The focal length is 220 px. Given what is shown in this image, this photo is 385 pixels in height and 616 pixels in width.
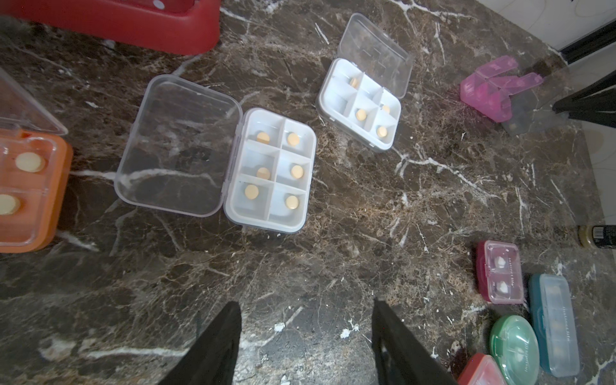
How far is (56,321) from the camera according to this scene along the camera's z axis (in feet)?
0.435

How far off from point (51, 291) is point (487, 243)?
0.403 m

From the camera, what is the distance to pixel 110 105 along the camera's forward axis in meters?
0.161

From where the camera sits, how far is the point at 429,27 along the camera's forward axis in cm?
32.6

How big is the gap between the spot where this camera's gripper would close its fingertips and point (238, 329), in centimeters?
3.1

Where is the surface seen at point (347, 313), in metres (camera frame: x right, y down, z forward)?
(0.039, 0.106, 0.202)

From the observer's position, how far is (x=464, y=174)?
0.299 metres

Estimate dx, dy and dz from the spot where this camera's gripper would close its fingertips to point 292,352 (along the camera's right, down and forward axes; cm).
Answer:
(-1.0, 7.4, 8.4)

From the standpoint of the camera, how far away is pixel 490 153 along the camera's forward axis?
329 mm

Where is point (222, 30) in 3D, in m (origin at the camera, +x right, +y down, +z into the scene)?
(-0.078, -0.143, 0.204)

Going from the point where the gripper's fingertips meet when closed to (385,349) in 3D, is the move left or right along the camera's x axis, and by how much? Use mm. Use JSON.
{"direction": "right", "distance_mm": 30}

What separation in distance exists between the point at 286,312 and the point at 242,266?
0.053 meters

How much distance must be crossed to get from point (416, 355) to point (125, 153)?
0.199 metres

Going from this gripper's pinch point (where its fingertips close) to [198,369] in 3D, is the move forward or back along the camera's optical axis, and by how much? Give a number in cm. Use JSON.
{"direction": "back", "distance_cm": 3.4}

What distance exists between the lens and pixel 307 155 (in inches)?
7.95

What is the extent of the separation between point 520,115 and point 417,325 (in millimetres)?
402

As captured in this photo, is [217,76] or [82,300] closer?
[82,300]

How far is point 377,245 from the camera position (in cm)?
22.7

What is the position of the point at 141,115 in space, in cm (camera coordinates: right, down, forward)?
(-12.6, -5.6, 16.6)

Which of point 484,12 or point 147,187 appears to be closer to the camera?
point 147,187

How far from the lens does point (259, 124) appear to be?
0.188m

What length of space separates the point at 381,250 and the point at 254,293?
5.24 inches

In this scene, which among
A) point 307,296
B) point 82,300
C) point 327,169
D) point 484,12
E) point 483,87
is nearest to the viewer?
point 82,300

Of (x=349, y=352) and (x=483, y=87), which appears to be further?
(x=483, y=87)

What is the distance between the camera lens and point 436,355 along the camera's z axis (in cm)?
23.1

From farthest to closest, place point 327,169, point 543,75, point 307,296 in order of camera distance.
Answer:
point 543,75, point 327,169, point 307,296

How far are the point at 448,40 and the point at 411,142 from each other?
0.202 m
